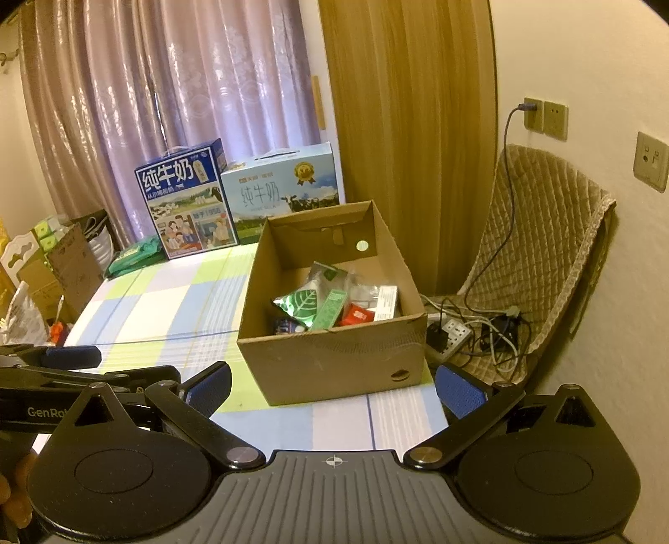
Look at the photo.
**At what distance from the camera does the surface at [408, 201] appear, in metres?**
I'd estimate 0.903m.

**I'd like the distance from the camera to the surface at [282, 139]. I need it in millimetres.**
1455mm, roughly.

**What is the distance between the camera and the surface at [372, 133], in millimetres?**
Depth: 770mm.

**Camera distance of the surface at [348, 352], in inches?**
Approximately 13.6in.

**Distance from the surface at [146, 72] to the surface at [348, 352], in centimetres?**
approx 170.5cm

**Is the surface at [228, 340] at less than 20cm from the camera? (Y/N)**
N.

